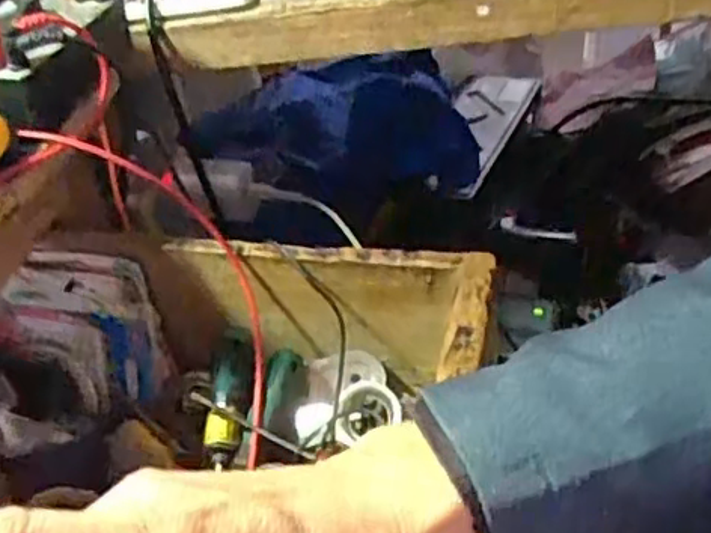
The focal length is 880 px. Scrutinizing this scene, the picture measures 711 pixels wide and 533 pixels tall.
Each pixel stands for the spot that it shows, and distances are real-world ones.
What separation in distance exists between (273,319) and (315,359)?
34 mm

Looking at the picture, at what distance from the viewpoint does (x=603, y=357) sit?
1.071ft

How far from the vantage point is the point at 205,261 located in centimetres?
50.2

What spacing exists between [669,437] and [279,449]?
221 millimetres

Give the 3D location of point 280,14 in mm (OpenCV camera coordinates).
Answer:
(-45, -150, 522)

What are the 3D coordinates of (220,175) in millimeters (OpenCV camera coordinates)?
(-95, -64, 613)

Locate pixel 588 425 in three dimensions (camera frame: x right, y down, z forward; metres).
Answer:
(0.078, 0.054, 0.305)

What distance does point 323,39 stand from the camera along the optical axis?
523mm

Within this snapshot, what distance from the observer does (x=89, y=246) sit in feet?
1.679

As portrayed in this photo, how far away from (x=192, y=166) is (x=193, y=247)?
0.119 metres

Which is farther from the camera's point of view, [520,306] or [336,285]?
[520,306]

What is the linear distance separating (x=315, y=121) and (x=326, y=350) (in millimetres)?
353

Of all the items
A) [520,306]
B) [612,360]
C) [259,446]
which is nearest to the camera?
[612,360]

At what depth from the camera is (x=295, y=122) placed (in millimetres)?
818

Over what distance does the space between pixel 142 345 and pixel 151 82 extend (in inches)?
6.77

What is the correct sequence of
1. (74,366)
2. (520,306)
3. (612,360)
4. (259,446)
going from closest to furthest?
(612,360) < (259,446) < (74,366) < (520,306)

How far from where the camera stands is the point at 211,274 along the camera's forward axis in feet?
1.656

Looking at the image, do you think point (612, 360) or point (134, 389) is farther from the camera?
point (134, 389)

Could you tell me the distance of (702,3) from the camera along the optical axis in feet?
1.576

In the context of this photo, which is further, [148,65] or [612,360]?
[148,65]

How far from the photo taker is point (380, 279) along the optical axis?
479 millimetres

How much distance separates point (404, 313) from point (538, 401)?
0.185 m

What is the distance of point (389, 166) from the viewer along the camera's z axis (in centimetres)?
85.9
